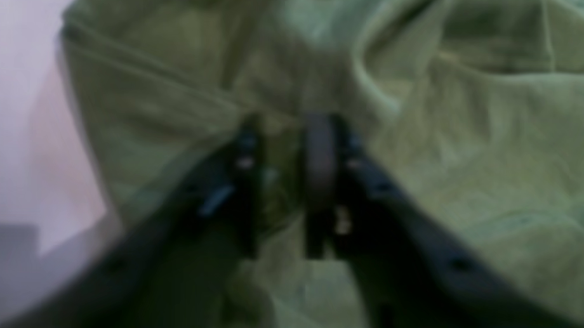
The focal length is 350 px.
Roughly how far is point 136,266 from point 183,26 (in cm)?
8.6

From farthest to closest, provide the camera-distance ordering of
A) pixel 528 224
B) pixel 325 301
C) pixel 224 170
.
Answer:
pixel 528 224 > pixel 325 301 > pixel 224 170

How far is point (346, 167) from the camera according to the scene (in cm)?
8.8

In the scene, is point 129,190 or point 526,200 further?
point 526,200

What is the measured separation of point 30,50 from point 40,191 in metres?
0.04

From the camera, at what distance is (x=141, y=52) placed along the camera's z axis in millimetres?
111

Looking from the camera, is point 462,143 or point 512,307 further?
point 462,143

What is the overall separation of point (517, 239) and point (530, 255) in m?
0.01

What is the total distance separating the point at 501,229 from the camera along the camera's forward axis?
0.579 ft

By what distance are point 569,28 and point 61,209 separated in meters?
0.25

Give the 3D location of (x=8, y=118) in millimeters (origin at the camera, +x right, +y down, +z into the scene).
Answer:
(-89, -14, 107)

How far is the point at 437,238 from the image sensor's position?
0.221ft

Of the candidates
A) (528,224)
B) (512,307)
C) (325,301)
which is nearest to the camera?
(512,307)

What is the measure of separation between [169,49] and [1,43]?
1.99 inches

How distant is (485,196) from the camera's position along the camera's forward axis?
17.3 centimetres

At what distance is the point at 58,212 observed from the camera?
0.11m

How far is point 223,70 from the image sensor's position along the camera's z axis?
0.12 meters

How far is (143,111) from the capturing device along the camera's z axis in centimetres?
11.2

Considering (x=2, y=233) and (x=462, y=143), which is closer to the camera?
(x=2, y=233)

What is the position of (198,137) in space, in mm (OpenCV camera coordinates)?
(-32, -9, 116)

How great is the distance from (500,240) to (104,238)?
179mm

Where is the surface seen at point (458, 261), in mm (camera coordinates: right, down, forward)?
(30, 17, 62)

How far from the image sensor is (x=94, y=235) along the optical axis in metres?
0.12
